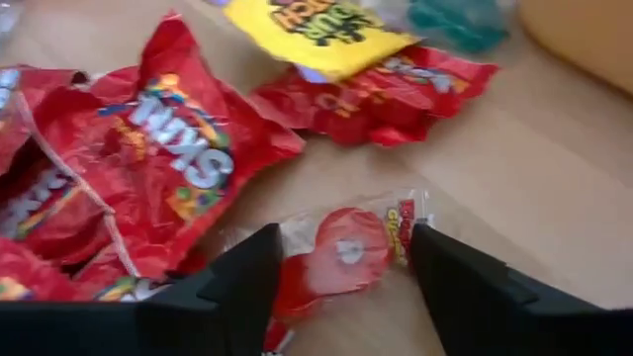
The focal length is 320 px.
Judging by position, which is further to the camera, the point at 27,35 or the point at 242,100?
the point at 27,35

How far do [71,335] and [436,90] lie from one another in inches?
4.24

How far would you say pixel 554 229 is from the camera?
10.2 cm

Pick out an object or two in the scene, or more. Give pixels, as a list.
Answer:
- clear-wrapped red sweet (340, 251)

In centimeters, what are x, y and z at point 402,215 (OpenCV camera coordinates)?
(2.6, 1.1, 10.0)

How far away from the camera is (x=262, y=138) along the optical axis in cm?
10.8

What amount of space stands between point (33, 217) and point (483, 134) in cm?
15.8

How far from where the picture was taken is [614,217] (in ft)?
0.337

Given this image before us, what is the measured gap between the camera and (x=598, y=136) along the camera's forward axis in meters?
0.114

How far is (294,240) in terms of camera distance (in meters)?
0.098

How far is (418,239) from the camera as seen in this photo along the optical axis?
0.327 feet

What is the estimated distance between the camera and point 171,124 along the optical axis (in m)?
0.105

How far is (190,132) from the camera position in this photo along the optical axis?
0.104 metres

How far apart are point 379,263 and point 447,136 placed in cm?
5.5

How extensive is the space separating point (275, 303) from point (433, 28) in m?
0.127

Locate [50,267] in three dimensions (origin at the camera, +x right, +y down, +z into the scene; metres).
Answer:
(-0.082, 0.027, 0.097)

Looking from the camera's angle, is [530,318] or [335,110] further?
[335,110]

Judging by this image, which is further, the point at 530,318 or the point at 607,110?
the point at 607,110
